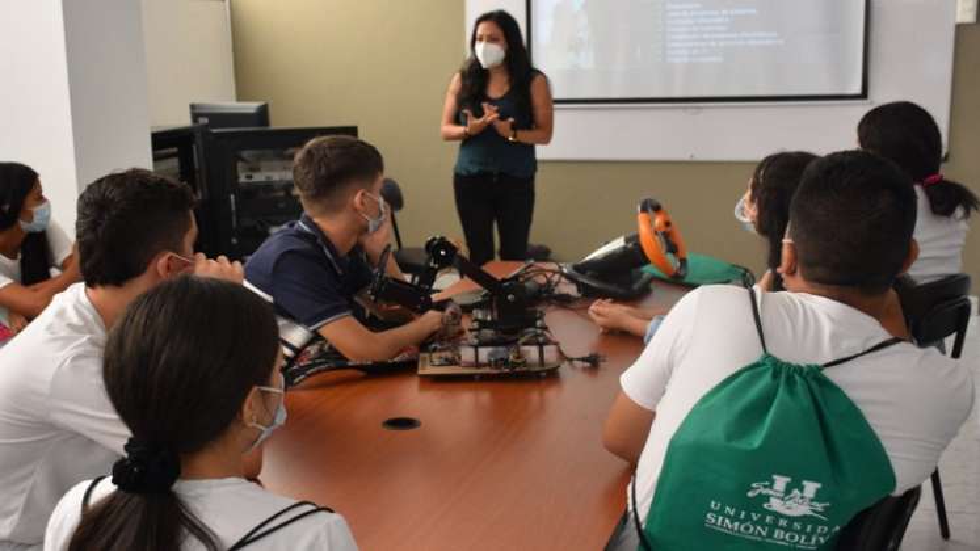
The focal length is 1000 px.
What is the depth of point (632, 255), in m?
2.797
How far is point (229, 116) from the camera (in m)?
4.090
